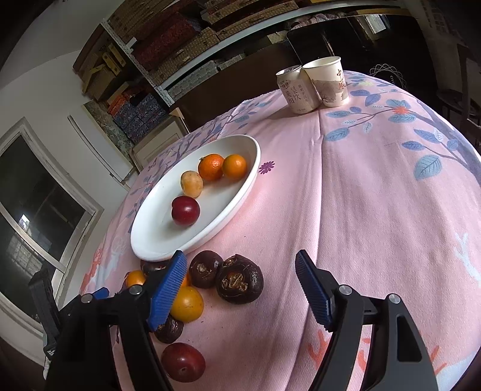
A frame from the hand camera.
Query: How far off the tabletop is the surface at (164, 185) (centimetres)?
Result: Its height is 3.6 cm.
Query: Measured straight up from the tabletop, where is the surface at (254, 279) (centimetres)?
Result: Its height is 1.5 cm.
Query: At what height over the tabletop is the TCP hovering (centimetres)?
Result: I'd estimate 4.1 cm.
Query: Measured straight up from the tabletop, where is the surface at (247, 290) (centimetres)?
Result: It's 1.5 cm up.
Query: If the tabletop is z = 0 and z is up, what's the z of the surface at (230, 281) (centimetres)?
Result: Its height is 2.0 cm.
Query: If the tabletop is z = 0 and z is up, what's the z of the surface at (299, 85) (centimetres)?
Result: Its height is 5.6 cm.
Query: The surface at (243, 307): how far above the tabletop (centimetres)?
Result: It's 0.0 cm up.
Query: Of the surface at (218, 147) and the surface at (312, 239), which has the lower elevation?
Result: The surface at (312, 239) is lower.
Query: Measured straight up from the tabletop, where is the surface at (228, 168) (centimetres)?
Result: Its height is 3.5 cm.
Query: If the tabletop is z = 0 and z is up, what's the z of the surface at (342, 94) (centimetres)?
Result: It's 1.8 cm up.
